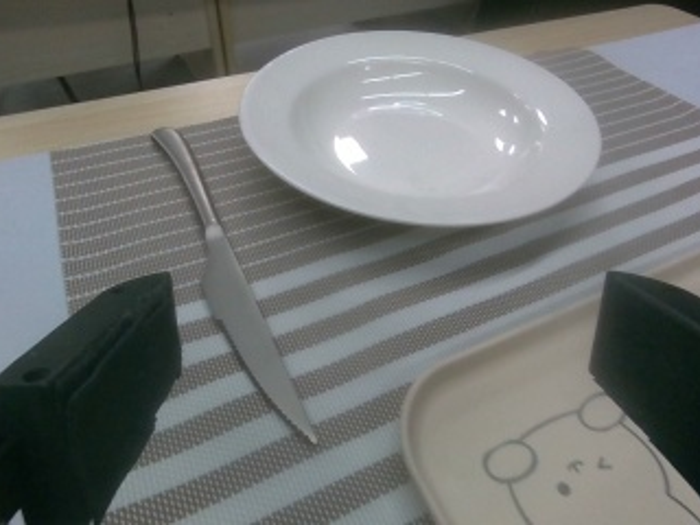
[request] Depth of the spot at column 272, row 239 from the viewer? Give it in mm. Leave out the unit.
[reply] 251
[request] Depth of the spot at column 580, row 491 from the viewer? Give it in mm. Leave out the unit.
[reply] 171
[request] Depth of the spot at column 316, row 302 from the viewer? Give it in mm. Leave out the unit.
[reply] 224
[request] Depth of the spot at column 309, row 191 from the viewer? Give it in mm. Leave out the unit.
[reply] 225
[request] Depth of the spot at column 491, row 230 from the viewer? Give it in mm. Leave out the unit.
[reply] 262
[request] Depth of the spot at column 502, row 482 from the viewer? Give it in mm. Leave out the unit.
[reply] 172
